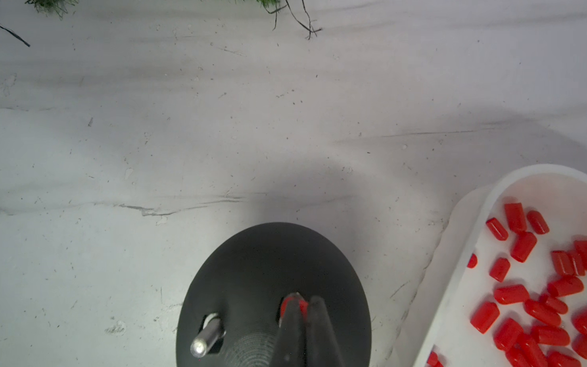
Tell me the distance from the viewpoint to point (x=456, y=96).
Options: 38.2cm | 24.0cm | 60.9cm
24.0cm
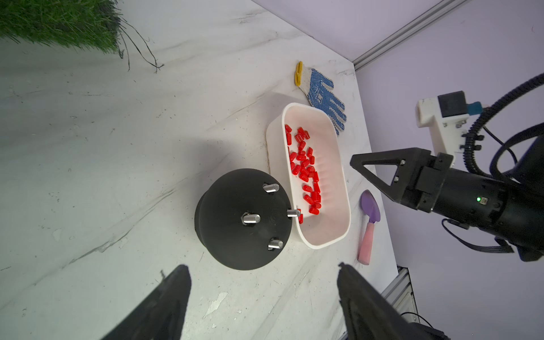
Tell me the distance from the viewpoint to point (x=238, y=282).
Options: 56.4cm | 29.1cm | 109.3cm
29.1cm
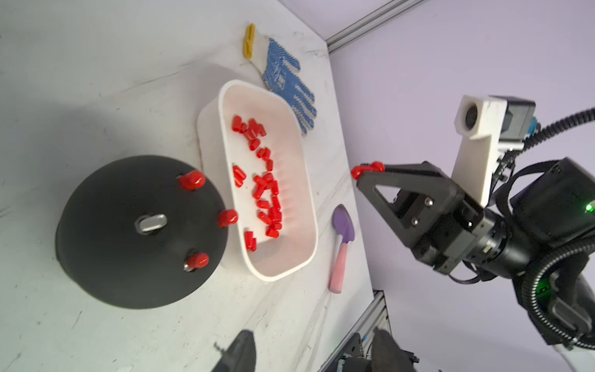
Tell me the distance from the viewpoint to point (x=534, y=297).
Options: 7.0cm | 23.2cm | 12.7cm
23.2cm
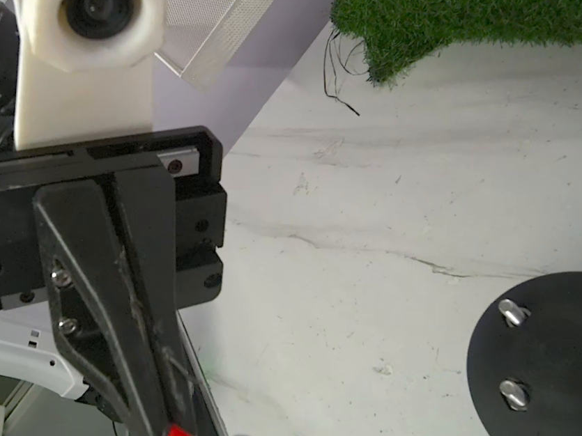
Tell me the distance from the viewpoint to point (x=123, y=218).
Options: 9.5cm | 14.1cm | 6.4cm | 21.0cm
14.1cm
